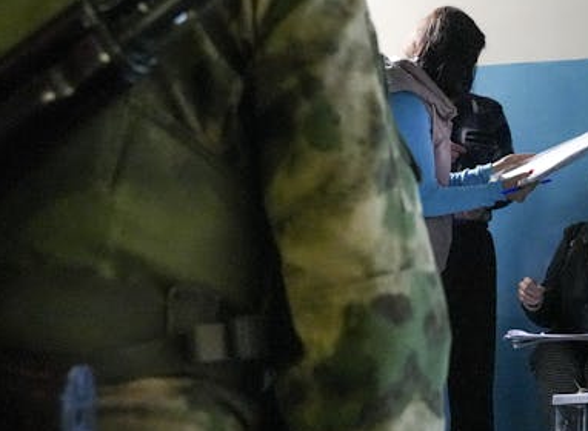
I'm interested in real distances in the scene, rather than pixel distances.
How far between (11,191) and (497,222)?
11.2 ft

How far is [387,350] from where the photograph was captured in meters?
0.71

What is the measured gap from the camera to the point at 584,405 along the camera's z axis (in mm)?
2847

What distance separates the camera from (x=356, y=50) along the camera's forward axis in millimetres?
755

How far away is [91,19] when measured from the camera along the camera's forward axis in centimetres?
66

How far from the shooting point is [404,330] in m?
0.72

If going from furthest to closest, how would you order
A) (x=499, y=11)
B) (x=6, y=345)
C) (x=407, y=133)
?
(x=499, y=11) > (x=407, y=133) > (x=6, y=345)

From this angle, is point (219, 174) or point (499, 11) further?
point (499, 11)

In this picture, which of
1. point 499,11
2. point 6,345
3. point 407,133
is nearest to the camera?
point 6,345

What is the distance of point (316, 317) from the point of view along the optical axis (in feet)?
2.36

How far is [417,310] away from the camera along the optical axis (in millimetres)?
735

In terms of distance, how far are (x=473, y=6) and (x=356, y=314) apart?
3562mm

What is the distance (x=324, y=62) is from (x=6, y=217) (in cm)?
21

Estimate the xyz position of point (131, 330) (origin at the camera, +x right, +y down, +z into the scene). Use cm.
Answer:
(-9, 7, 71)

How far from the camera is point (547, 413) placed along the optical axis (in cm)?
347

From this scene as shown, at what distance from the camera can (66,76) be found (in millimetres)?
664

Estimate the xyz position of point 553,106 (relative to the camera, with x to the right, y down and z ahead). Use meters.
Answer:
(0.86, -0.36, 4.02)

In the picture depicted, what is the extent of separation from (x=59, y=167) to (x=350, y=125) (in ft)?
0.57

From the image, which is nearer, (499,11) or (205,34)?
(205,34)

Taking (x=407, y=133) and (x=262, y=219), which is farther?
(x=407, y=133)

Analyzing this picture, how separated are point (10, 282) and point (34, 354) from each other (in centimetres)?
5

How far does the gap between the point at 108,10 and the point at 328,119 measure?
15 cm

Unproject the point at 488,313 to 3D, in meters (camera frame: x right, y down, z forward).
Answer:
(0.54, 0.27, 3.35)
